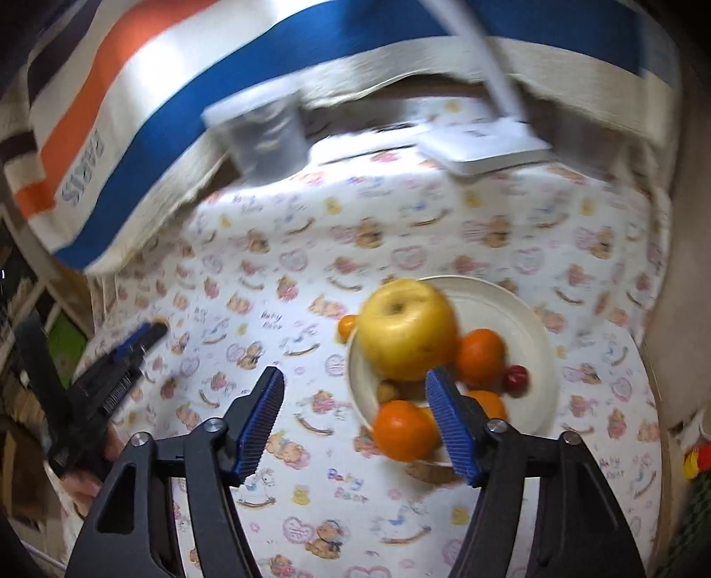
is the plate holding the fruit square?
No, it's round.
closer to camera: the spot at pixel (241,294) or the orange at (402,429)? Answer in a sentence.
For the spot at pixel (241,294) versus the orange at (402,429), closer to the camera is the orange at (402,429).
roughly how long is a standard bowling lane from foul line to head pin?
It's 60 feet, or about 18.3 metres.
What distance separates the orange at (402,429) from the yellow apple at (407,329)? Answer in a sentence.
The straight-line distance between the orange at (402,429) and the yellow apple at (407,329) is 7.2 cm.
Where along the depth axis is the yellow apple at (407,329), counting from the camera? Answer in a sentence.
The yellow apple at (407,329) is at a depth of 19.4 cm.
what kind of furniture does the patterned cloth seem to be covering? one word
Table
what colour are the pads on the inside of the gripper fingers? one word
Blue
